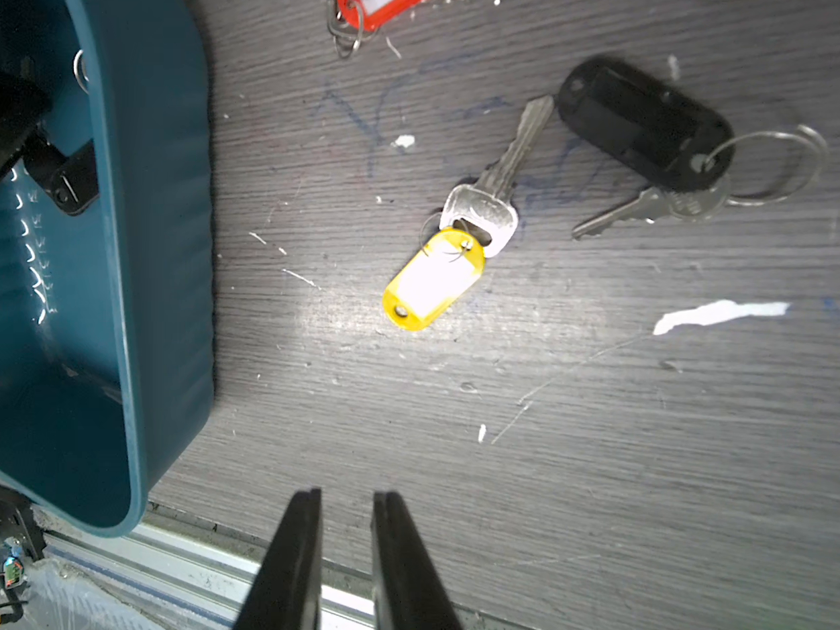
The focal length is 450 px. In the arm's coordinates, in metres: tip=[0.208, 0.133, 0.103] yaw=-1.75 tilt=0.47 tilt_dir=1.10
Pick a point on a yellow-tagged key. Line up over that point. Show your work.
Yellow-tagged key: at (443, 270)
Spot straight below the gripper: (468, 317)
Error right in the image ≈ -0.009 m
Error up in the image ≈ 0.019 m
Image right, in the arm's axes = (cos(yaw), sin(yaw)) = (cos(-1.75), sin(-1.75)) = (-0.178, -0.984)
Image up, in the arm's axes = (-sin(yaw), cos(yaw)) = (0.984, -0.178)
Move = error right × image right + error up × image up = -0.009 × (-0.178, -0.984) + 0.019 × (0.984, -0.178) = (0.020, 0.005) m
Goal = tip + move = (0.208, 0.133) + (0.020, 0.005) = (0.228, 0.138) m
Distance to move = √(0.020² + 0.005²) = 0.021 m
Lined up before moving (within 0.02 m)? 0.021 ≥ 0.02, so no
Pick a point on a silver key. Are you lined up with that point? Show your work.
Silver key: at (479, 203)
Spot straight below the gripper: (468, 317)
Error right in the image ≈ 0.000 m
Error up in the image ≈ 0.043 m
Image right, in the arm's axes = (cos(yaw), sin(yaw)) = (cos(-1.75), sin(-1.75)) = (-0.178, -0.984)
Image up, in the arm's axes = (-sin(yaw), cos(yaw)) = (0.984, -0.178)
Move = error right × image right + error up × image up = 0.000 × (-0.178, -0.984) + 0.043 × (0.984, -0.178) = (0.042, -0.008) m
Goal = tip + move = (0.208, 0.133) + (0.042, -0.008) = (0.250, 0.125) m
Distance to move = √(0.042² + (-0.008)²) = 0.043 m
Lined up (within 0.02 m)? 0.043 ≥ 0.02, so no
